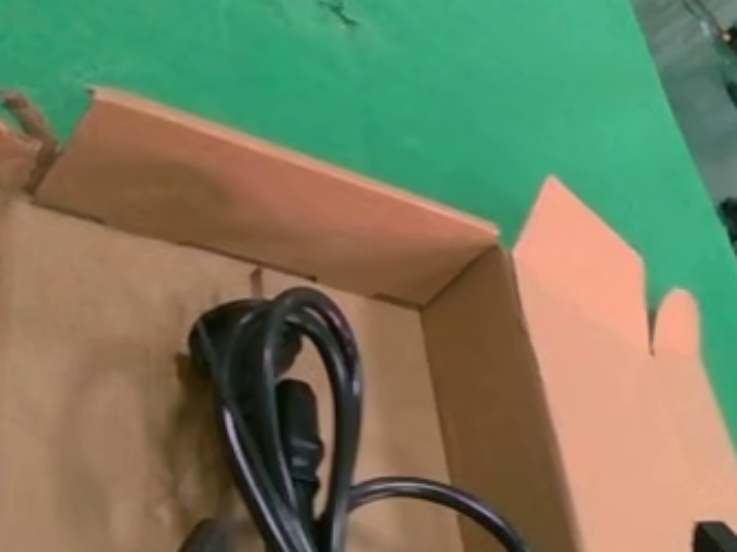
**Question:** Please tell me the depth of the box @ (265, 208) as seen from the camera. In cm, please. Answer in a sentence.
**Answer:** The estimated depth of the box @ (265, 208) from the camera is 31.0 cm.

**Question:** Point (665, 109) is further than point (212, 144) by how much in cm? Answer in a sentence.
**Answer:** The additional distance from the camera to point (665, 109), beyond point (212, 144), is 40.2 cm.

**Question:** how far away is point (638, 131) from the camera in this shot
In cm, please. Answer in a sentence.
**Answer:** The camera sees point (638, 131) at a depth of 62.6 cm.

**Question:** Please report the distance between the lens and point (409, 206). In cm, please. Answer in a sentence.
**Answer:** Along the camera's viewing axis, point (409, 206) is 32.6 cm out.

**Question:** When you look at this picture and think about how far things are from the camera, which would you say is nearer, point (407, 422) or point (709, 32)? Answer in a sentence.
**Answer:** Between point (407, 422) and point (709, 32), the one more in the foreground is point (407, 422).

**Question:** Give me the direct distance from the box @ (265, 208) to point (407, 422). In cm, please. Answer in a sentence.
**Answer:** The segment joining the box @ (265, 208) and point (407, 422) has a length of 10.4 cm.

